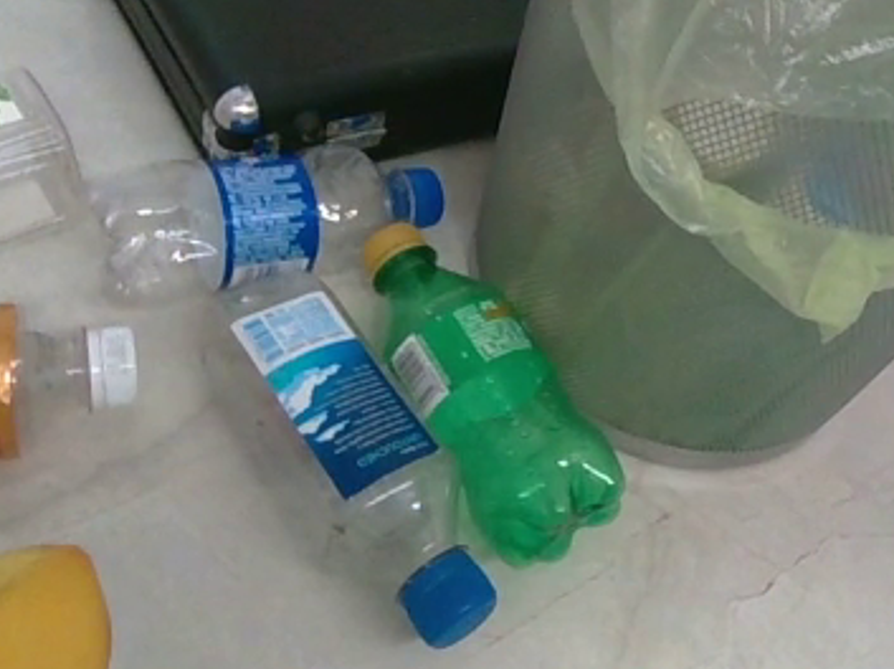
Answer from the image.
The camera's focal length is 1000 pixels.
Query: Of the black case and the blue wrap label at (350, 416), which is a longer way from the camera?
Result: That would be the black case.
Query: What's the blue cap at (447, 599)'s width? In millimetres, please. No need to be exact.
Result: It measures about 29 millimetres.
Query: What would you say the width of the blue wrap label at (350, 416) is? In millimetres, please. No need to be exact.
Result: 40 millimetres, roughly.
